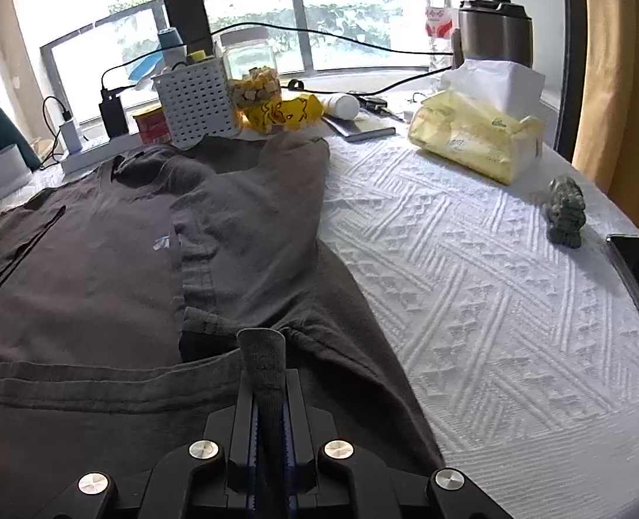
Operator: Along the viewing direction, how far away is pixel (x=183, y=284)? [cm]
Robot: 22.2 centimetres.
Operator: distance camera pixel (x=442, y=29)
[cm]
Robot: 39.9 centimetres.
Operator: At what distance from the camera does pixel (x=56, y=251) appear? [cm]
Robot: 28.8 centimetres.
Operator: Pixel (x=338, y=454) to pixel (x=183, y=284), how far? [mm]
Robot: 178 millimetres.
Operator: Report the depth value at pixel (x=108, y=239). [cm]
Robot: 28.8 centimetres.
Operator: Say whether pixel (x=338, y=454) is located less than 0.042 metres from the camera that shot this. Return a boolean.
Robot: False
